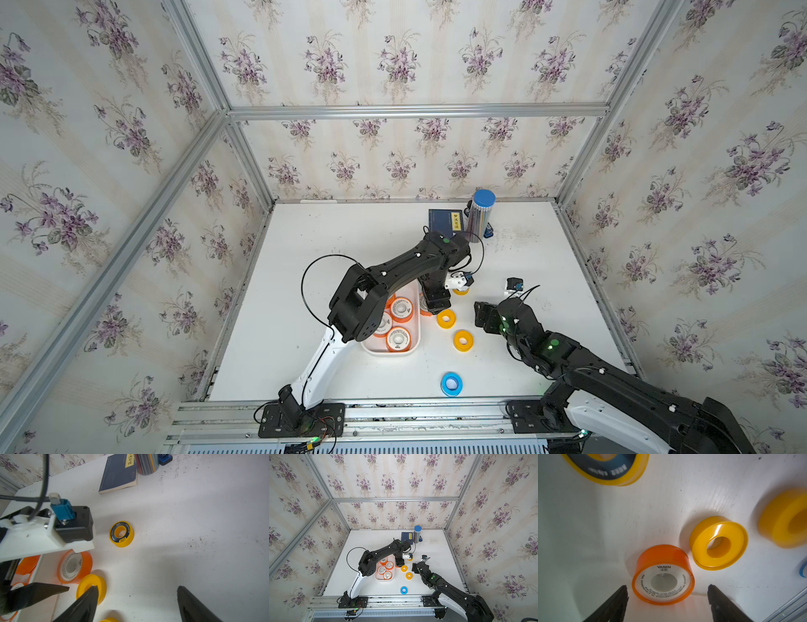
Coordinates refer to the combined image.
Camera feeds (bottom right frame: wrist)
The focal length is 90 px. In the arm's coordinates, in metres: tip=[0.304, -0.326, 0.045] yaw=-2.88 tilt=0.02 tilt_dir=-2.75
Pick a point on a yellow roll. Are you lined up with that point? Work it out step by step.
Yellow roll: at (718, 542)
Spot straight below the gripper: (671, 574)
Error right in the image ≈ 0.057 m
Error up in the image ≈ 0.031 m
Image right, in the arm's axes = (cos(yaw), sin(yaw)) = (cos(-2.88), sin(-2.88)) = (-0.966, -0.259)
Image up, in the arm's axes = (-sin(yaw), cos(yaw)) = (0.259, -0.966)
Move = error right × image right + error up × image up = 0.057 × (-0.966, -0.259) + 0.031 × (0.259, -0.966) = (-0.047, -0.045) m
Goal = tip + move = (0.304, -0.326) + (-0.047, -0.045) = (0.257, -0.371) m
Length of the move = √((-0.047)² + (-0.045)²) = 0.065 m
Lined up (within 0.02 m)? 0.065 ≥ 0.02, so no
